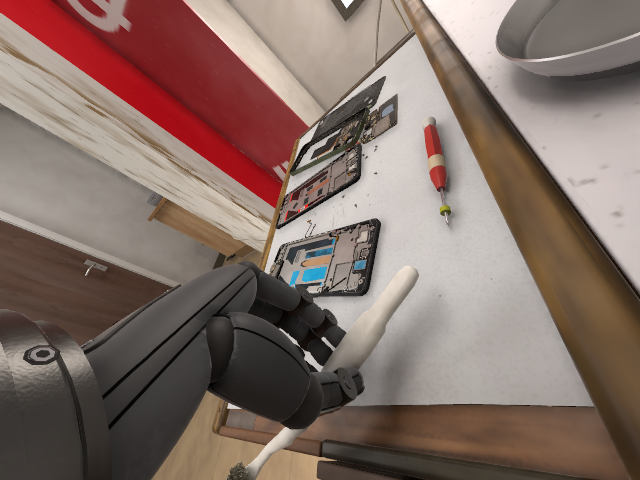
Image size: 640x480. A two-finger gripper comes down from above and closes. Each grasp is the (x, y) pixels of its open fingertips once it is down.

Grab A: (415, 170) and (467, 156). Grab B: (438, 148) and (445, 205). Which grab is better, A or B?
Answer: A

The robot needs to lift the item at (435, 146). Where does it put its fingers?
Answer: [[418, 170], [459, 149]]

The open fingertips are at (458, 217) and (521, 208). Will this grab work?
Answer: No

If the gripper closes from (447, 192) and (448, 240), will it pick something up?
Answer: No

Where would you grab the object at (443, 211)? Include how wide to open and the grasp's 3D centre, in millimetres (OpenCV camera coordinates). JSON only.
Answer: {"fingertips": [[424, 221], [474, 214]], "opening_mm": 34, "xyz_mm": [91, -16, 176]}

